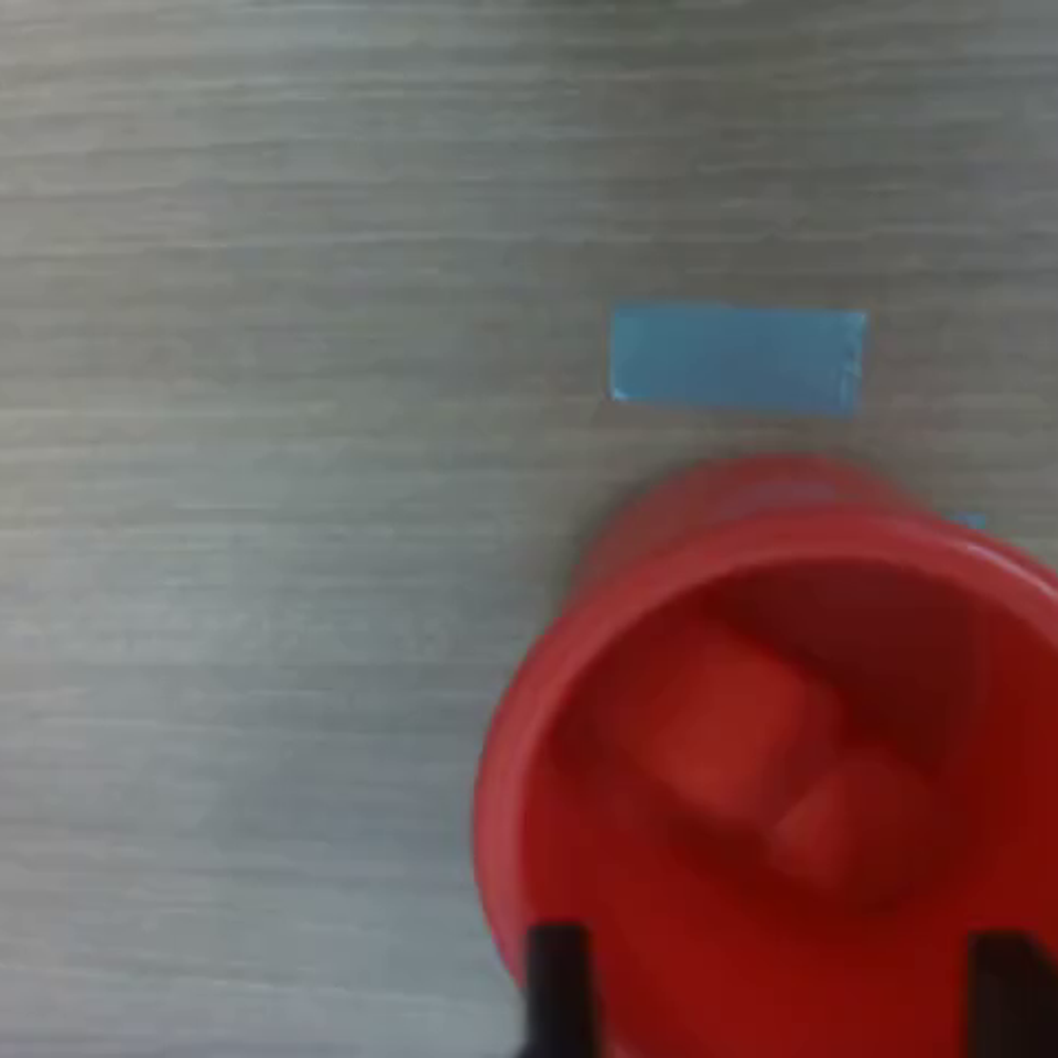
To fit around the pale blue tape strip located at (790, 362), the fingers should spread 17 mm.
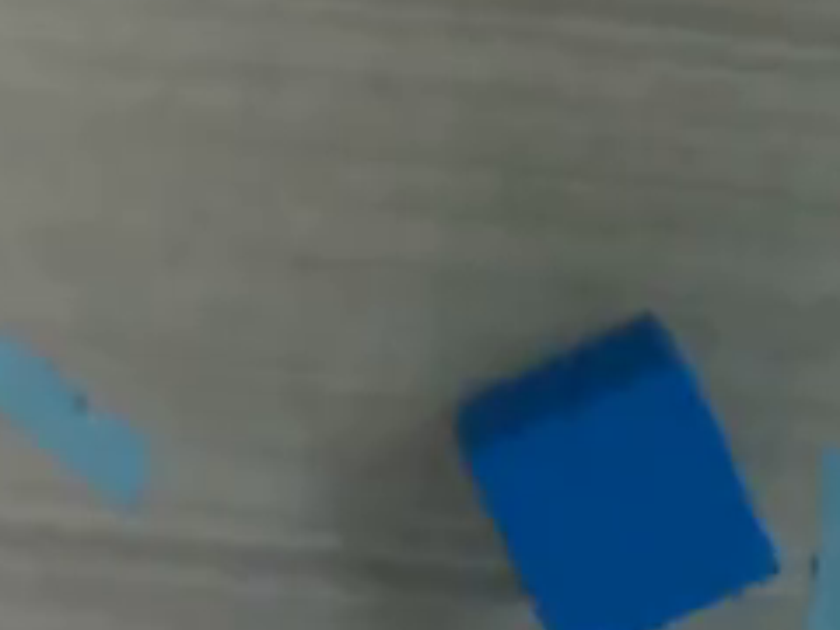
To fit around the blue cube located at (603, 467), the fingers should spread 24 mm.
